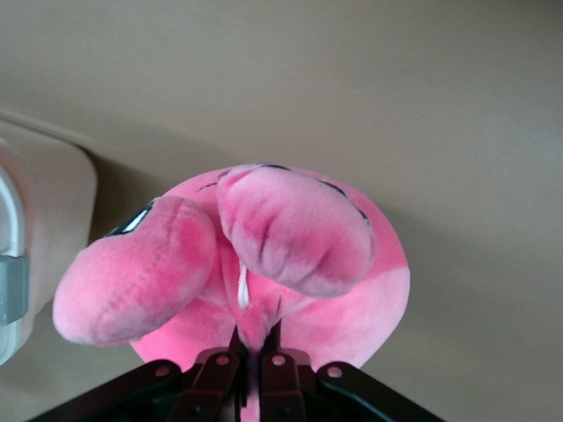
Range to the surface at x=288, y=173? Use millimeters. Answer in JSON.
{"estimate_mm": 142}

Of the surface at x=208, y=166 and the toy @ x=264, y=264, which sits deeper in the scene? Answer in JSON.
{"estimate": "surface at x=208, y=166"}

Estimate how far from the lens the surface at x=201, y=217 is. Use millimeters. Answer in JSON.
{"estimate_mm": 141}

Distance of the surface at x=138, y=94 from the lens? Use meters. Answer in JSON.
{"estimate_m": 0.40}

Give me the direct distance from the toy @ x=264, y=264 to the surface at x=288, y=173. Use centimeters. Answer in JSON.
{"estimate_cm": 4}

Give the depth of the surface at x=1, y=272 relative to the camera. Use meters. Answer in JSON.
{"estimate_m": 0.29}

